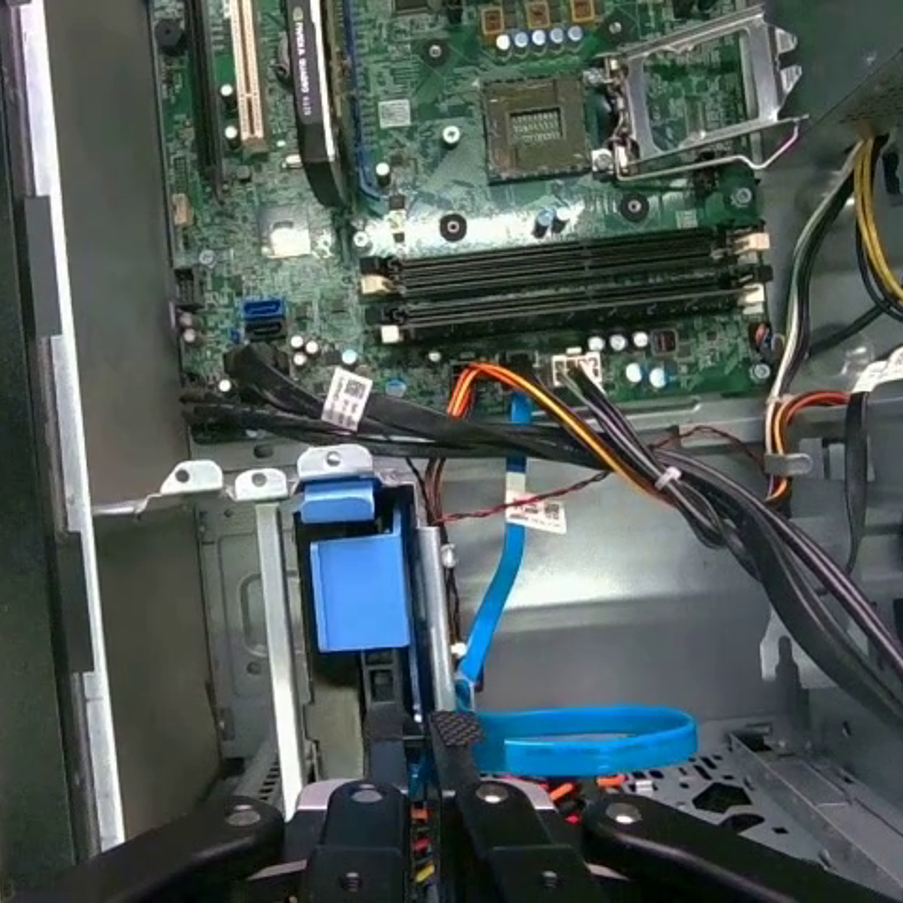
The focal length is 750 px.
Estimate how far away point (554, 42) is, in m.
0.306
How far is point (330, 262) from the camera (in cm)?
31.4
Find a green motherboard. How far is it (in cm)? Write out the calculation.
Pixel: (429, 236)
Endpoints: (168, 203), (757, 203)
Size in pixels = 757 - 168 = 589 px
Actual size ≈ 24.3 cm
Depth = focal length × actual size / size in pixels = 750 × 24.3 / 589 = 30.9 cm
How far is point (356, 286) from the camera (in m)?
0.314
